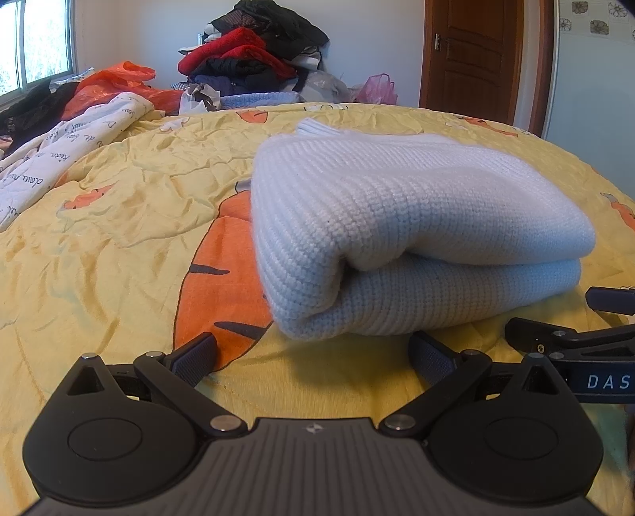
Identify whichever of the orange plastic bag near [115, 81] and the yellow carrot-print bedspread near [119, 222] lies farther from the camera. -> The orange plastic bag
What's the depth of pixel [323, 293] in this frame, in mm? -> 113 mm
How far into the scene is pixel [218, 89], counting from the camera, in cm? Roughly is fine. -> 135 cm
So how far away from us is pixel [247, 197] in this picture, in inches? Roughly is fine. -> 10 in
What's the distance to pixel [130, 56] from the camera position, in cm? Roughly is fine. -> 179 cm
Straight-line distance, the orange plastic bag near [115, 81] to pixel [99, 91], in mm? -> 64 mm
